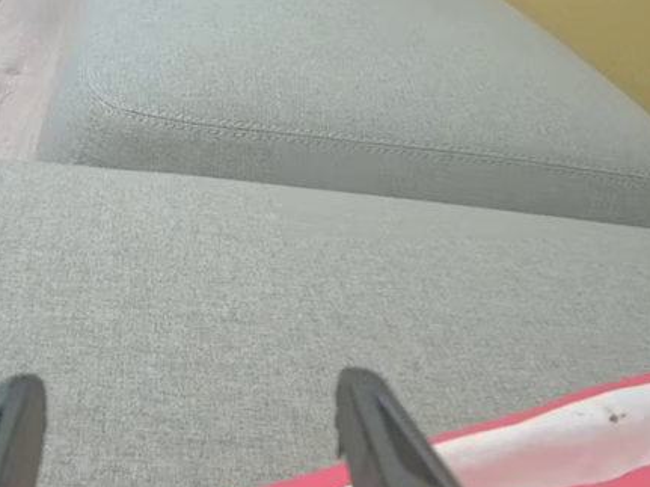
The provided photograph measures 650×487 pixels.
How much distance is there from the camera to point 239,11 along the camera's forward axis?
701mm

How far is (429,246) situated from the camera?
0.369 metres

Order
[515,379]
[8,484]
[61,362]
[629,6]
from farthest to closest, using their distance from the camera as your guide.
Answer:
[629,6]
[515,379]
[61,362]
[8,484]

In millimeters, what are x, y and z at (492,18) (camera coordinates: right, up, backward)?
(175, 240, -872)

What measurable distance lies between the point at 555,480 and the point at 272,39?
52.1cm

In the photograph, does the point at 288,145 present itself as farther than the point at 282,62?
No

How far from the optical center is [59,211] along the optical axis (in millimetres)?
326

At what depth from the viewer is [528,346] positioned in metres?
0.299

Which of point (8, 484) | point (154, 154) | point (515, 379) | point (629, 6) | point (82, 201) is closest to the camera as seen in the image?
point (8, 484)

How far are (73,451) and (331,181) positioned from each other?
40.9 cm

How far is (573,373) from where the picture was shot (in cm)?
28.9

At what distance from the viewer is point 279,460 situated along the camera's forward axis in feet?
0.707

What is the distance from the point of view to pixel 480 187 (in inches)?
24.27

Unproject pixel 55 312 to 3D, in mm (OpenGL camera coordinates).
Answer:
(-96, -24, -252)

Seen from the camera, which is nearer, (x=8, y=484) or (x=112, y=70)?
(x=8, y=484)

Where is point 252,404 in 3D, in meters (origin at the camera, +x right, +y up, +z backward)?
(-0.023, -0.052, -0.233)

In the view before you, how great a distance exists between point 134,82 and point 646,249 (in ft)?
1.215

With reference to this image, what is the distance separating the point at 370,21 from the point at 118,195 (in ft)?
1.458

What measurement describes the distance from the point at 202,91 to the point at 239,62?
51 millimetres

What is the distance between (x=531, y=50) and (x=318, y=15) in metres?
0.222

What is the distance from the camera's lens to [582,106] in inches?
27.50

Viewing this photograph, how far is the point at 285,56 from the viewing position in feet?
2.071

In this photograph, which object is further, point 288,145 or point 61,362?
point 288,145
